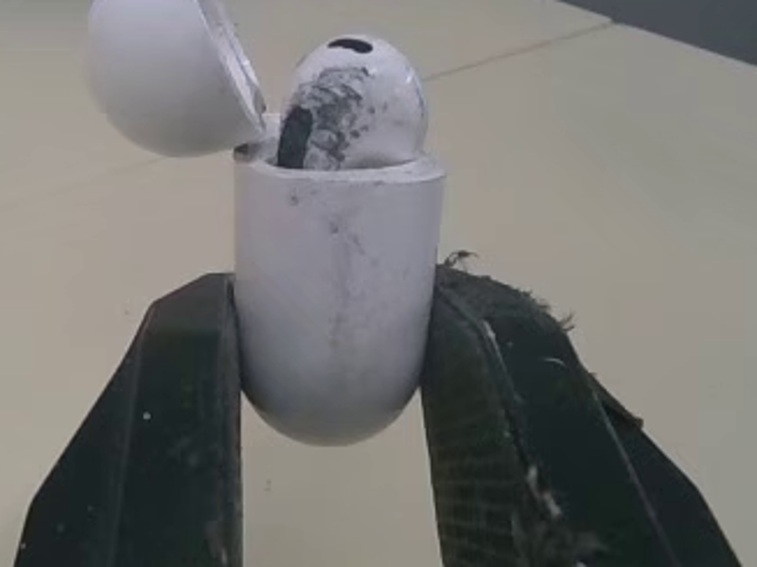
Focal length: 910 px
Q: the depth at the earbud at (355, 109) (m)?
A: 0.081
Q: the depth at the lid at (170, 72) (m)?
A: 0.080
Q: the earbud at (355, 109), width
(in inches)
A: 0.5
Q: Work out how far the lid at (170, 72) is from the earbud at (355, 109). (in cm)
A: 1.7
